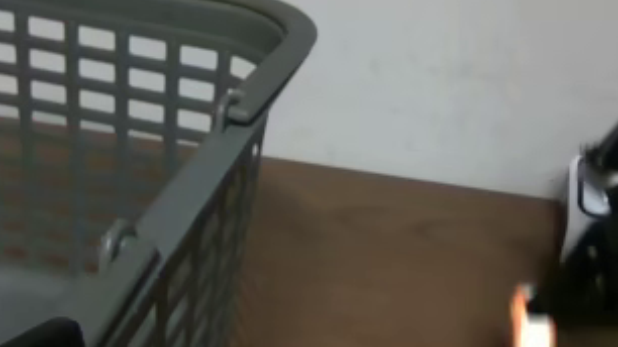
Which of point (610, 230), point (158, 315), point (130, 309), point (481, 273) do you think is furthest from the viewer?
point (481, 273)

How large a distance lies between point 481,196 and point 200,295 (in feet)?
1.611

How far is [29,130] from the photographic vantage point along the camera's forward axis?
49.2 centimetres

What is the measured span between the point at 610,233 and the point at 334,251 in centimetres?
31.1

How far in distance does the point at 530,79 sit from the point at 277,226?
31.2cm

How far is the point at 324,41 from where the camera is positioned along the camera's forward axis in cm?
71.4

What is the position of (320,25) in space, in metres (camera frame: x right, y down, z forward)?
(0.014, -0.161, 0.705)

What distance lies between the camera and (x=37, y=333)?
0.091 m

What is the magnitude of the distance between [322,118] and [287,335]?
0.946 ft

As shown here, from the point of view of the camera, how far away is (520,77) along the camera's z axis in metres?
0.688

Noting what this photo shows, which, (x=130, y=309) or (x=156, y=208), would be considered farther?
(x=156, y=208)

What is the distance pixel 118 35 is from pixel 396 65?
349 millimetres

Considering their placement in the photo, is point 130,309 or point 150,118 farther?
point 150,118

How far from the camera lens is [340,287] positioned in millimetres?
607

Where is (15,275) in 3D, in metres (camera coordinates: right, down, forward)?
(-0.229, 0.079, 0.559)

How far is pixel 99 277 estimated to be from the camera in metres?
0.200

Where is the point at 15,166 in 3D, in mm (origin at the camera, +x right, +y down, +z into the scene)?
(-214, -7, 517)

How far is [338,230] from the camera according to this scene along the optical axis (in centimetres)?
68.2

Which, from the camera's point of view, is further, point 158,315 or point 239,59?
point 239,59

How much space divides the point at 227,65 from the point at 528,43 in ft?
1.253

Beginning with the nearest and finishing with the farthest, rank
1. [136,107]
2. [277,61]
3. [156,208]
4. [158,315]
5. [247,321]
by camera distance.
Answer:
[156,208] < [158,315] < [277,61] < [136,107] < [247,321]

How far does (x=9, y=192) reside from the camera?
0.530 meters

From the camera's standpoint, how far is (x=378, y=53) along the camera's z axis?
0.708 m
